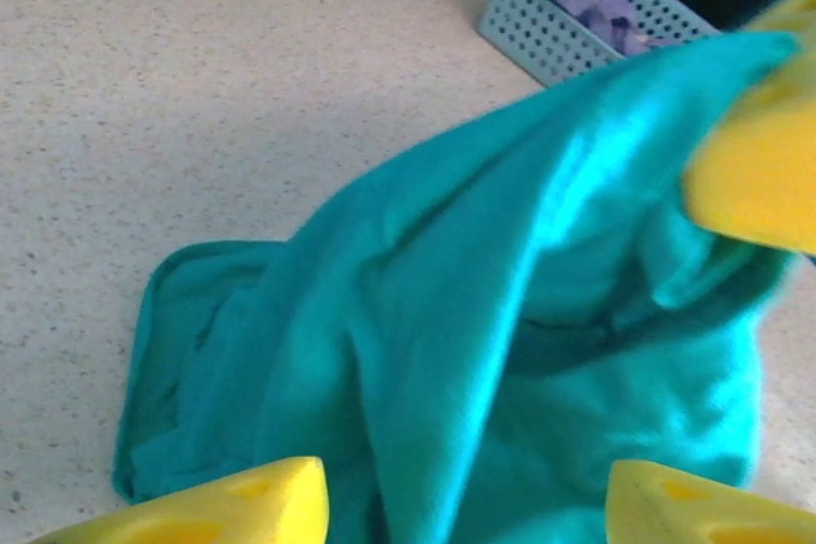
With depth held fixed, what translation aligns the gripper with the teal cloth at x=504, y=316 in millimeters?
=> 6 right, 26 up
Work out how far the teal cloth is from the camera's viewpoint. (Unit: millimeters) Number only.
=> 91
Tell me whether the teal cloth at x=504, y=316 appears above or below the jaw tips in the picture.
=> above
